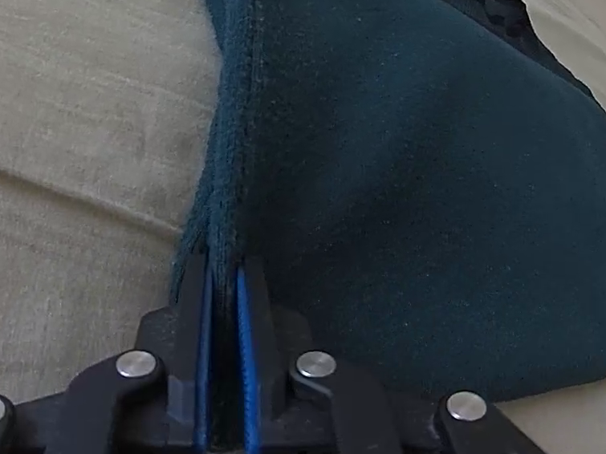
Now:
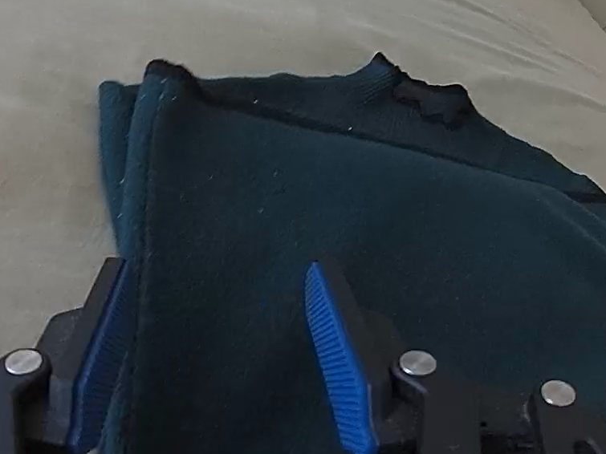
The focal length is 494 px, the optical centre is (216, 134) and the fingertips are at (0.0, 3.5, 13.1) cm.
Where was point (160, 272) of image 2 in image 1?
[273, 39]
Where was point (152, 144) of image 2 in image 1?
out of view
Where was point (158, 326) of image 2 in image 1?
[273, 87]
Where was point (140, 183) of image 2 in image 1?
out of view
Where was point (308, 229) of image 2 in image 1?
[404, 47]
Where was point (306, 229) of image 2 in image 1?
[402, 46]
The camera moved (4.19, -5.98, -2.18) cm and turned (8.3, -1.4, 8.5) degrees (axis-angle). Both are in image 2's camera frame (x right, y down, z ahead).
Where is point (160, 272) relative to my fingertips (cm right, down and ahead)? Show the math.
In image 1: (273, 39)
Lens distortion: small
Without the rotation = (273, 39) rotated by (-8.3, 1.4, -8.5) degrees = (275, 103)
Shift in y = 103 - 272 = -169 px
Pixels from centre = 103 - 134 = -31 px
Depth = (focal length * move down - pixels from centre * move ahead) / shift = (494 * (-5.98) - (-31) * (-2.18)) / (-169) = (-2954.12 - 67.58) / (-169) = -3021.7 / (-169) = 17.9 cm
Right of the camera ~ -2.1 cm
Down from the camera ~ 5.2 cm
Offset = (right, down, depth) - fingertips = (-2.1, 5.2, 17.9) - (0.0, 3.5, 13.1) = (-2.1, 1.7, 4.8) cm
Between the fingers? no
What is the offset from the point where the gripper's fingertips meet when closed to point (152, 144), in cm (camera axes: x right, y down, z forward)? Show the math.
In image 1: out of view, so can't triangulate
Depth ~ 22.9 cm
Right of the camera = (x - centre x) * depth / focal length = (152 - 216) * 22.9 / 494 = -3.0 cm
Down from the camera = (y - centre y) * depth / focal length = (144 - 134) * 22.9 / 494 = 0.5 cm
Offset = (right, down, depth) - fingertips = (-3.0, 0.5, 22.9) - (0.0, 3.5, 13.1) = (-3.0, -3.0, 9.8) cm
Between the fingers? no
